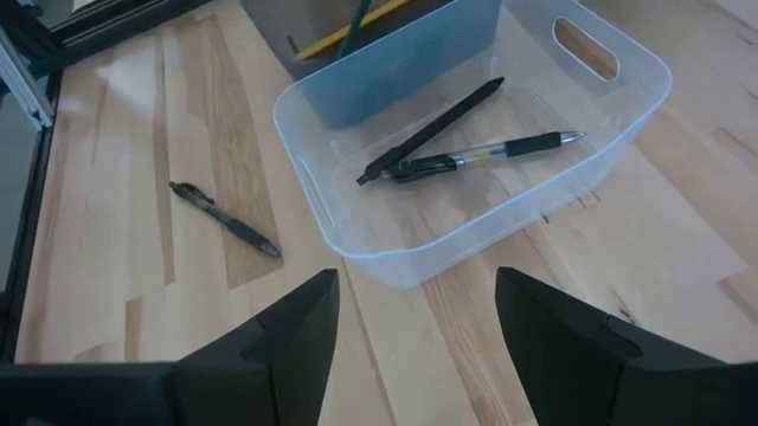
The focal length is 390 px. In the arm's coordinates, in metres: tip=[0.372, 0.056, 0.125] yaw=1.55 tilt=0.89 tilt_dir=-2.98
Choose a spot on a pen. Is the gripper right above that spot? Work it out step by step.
Pen: at (185, 189)
Where the gripper would land: (448, 357)
Offset right in the image ≈ -0.214 m
Offset up in the image ≈ 0.144 m
Image right, in the arm's axes = (cos(yaw), sin(yaw)) = (cos(1.55), sin(1.55)) = (0.021, 1.000)
Image up, in the arm's axes = (-sin(yaw), cos(yaw)) = (-1.000, 0.021)
Move = offset right × image right + offset up × image up = -0.214 × (0.021, 1.000) + 0.144 × (-1.000, 0.021) = (-0.148, -0.211) m
Target = tip + move = (0.372, 0.056) + (-0.148, -0.211) = (0.224, -0.155) m
Length of the move = √((-0.148)² + (-0.211)²) = 0.258 m
Lined up (within 0.02 m)? 0.258 ≥ 0.02, so no
